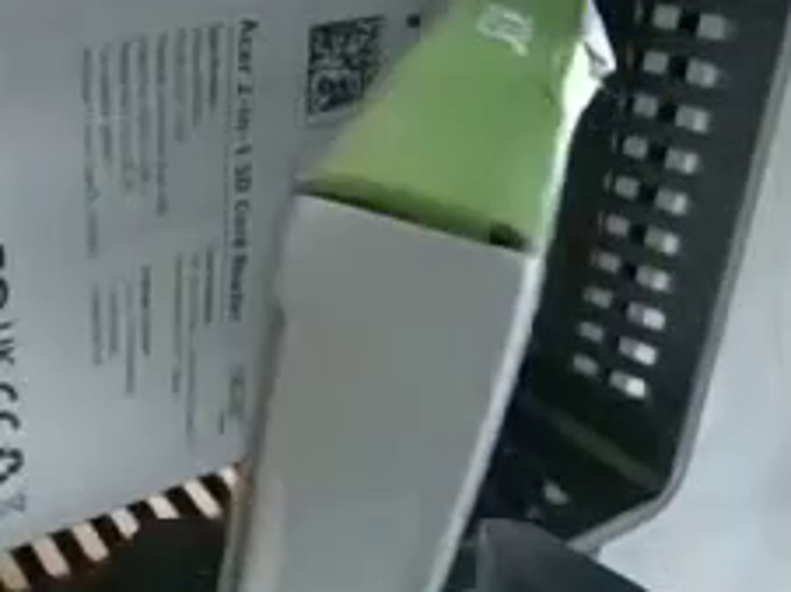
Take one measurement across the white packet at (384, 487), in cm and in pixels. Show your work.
Actual span ≈ 1.5 cm
Opposite edges: (256, 452), (469, 510)
Span in the image = √((469 - 256)² + (510 - 452)²) = 221 px
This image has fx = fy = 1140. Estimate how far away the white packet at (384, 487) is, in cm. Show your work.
Depth = focal length · actual span / span in the image = 1140 · 1.5 / 221 = 7.7 cm
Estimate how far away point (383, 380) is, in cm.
7.2
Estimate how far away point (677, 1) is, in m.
0.180
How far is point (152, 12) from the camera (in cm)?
13.7
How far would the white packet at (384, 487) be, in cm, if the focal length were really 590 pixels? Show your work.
Depth = focal length · actual span / span in the image = 590 · 1.5 / 221 = 4.0 cm
